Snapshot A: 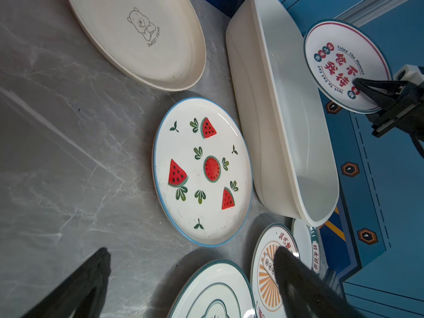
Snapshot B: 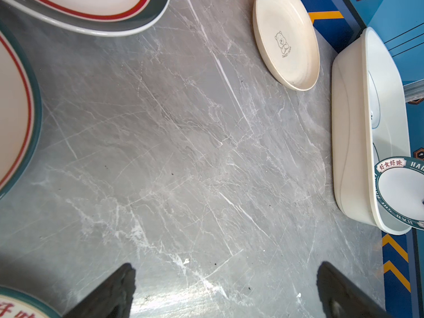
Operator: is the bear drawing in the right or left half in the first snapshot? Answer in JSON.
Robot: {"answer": "left"}
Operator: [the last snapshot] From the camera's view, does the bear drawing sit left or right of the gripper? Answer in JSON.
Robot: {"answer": "right"}
